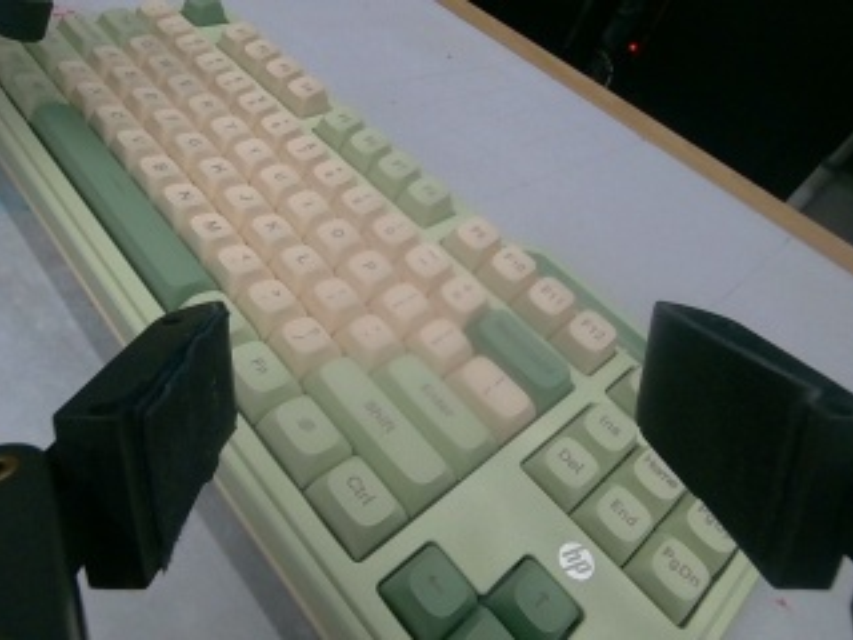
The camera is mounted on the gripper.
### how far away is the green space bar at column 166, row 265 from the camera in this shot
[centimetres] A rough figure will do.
Roughly 19 cm.

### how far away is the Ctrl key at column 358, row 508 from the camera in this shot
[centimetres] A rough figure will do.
Roughly 15 cm.

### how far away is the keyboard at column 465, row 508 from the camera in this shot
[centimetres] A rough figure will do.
Roughly 16 cm.

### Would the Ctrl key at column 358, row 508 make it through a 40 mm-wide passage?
yes

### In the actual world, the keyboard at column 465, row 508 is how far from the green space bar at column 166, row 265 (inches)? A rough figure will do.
Looks like 5 in.

